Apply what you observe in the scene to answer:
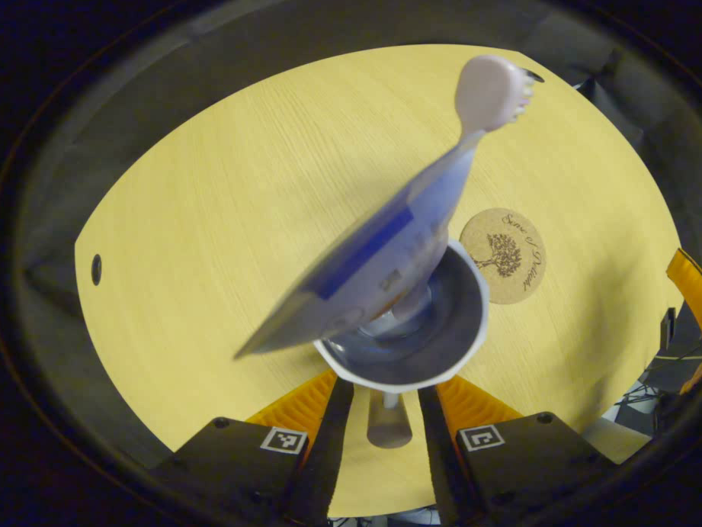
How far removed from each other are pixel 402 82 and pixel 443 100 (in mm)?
50

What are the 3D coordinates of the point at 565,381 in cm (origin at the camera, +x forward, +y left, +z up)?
(14.2, -20.9, -13.7)

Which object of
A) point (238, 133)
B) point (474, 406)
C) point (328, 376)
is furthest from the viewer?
point (238, 133)

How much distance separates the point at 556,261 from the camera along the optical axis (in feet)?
0.510

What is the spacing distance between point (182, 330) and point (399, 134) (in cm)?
27.2

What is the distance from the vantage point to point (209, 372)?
6.65 inches

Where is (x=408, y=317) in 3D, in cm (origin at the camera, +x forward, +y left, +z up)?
(14.9, -3.6, -4.0)

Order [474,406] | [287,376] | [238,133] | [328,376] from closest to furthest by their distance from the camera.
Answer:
[474,406]
[328,376]
[287,376]
[238,133]

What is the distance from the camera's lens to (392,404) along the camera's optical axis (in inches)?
4.88

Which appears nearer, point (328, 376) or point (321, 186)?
point (328, 376)

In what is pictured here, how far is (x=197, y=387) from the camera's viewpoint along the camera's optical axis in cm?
16.9

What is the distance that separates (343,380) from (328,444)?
5.8 centimetres

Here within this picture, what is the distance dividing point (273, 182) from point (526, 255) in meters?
0.217

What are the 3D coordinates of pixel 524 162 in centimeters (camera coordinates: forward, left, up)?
(16.4, -15.6, 10.9)

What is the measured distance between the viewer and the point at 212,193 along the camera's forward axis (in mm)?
188

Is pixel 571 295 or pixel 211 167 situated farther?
pixel 211 167

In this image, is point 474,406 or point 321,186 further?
point 321,186

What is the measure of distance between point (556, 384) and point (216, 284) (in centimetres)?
32.7

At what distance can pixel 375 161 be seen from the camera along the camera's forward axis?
175 mm

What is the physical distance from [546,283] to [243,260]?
0.247m

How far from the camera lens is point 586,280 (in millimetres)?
147

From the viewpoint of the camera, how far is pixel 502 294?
158 millimetres

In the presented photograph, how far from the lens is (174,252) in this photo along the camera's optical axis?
0.186 metres
